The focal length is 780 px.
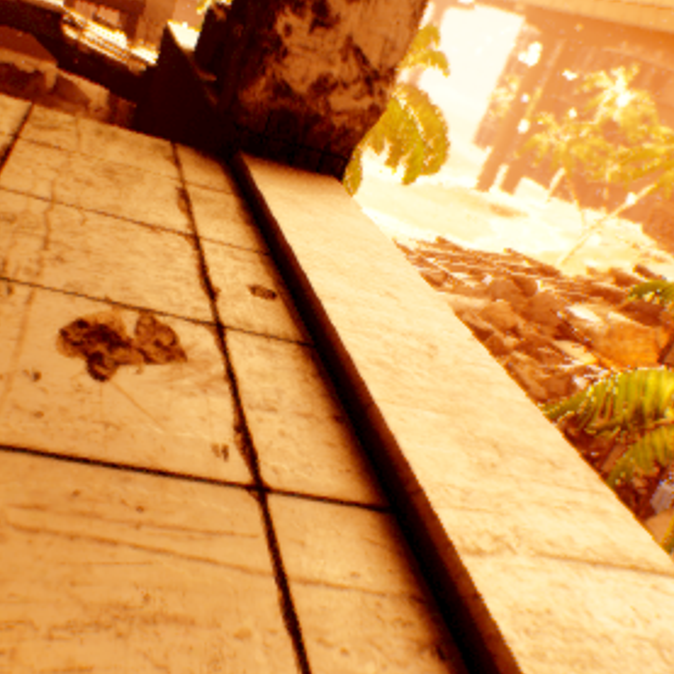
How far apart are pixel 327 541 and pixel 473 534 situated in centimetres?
21

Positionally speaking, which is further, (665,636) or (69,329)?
(69,329)

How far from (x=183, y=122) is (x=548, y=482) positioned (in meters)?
3.81

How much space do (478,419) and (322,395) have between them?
30 centimetres

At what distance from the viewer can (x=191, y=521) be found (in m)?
1.06

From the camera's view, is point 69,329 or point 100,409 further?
point 69,329

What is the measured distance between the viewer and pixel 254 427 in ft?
4.42

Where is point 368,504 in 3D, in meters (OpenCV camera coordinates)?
(0.04, 0.26, 1.27)

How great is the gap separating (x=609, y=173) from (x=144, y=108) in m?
65.1

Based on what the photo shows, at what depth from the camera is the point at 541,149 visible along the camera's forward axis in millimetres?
70751

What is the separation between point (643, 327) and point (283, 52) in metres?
35.1

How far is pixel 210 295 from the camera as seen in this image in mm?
1798

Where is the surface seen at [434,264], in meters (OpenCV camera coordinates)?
(4.70, -3.80, 40.23)

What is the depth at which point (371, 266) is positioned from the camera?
223 cm

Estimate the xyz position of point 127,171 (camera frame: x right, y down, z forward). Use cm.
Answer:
(-70, -55, 248)

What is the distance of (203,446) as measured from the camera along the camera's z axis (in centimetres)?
124

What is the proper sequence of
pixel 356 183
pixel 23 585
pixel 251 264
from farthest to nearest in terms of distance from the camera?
1. pixel 356 183
2. pixel 251 264
3. pixel 23 585

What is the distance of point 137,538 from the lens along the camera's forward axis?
99 centimetres

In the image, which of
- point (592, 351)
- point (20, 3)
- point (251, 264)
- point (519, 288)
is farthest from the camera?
point (519, 288)

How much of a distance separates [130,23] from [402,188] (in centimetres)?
6059

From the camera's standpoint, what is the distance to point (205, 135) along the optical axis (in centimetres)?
377

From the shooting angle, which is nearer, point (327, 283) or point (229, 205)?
point (327, 283)

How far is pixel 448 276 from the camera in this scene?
1515 inches
